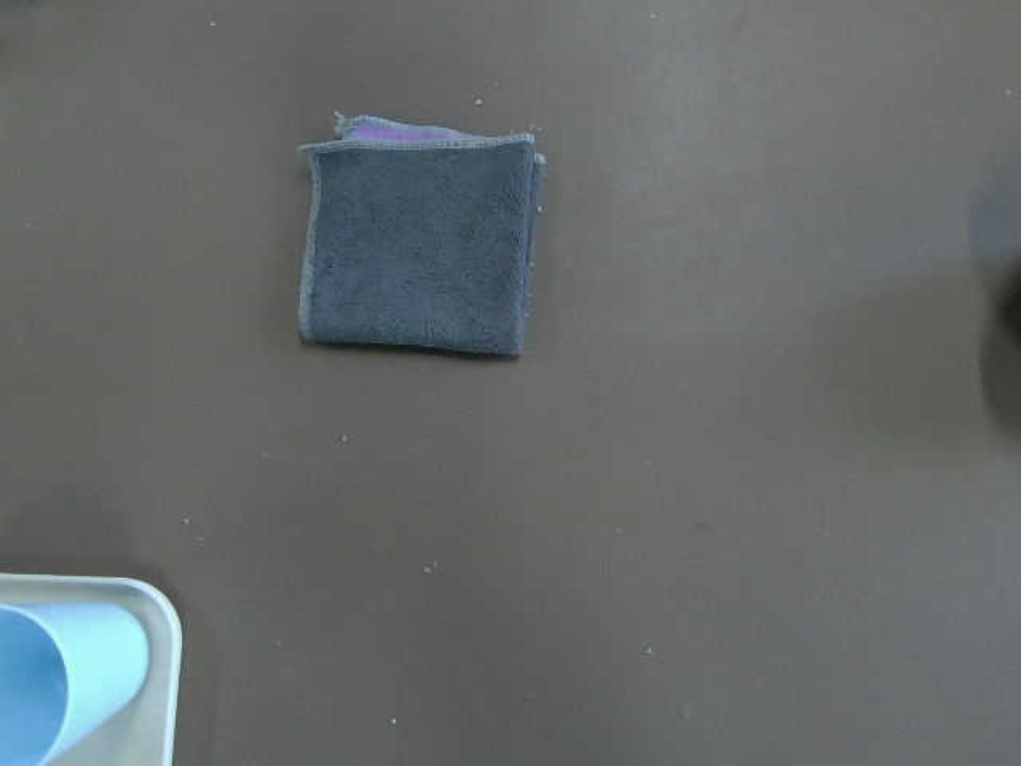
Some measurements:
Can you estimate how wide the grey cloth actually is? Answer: 0.125 m, roughly.
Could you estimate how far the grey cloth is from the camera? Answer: The depth is 0.411 m.
